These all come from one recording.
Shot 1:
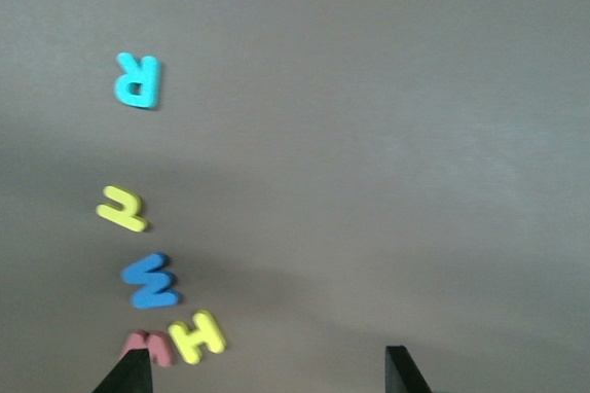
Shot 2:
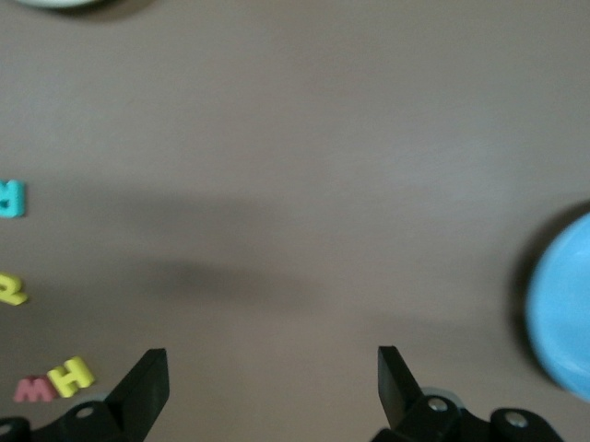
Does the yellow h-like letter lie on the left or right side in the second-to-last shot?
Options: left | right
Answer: left
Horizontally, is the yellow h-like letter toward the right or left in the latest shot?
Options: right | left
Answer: left
